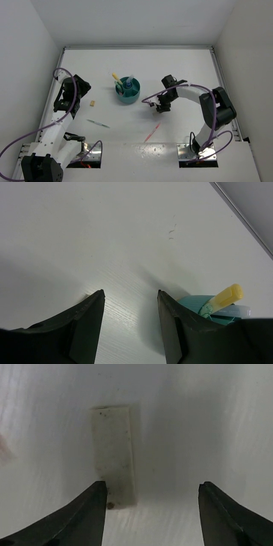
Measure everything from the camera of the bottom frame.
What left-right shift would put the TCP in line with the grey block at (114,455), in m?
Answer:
0.019 m left, more or less.
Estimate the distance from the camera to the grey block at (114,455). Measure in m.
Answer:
It's roughly 0.153 m from the lens.
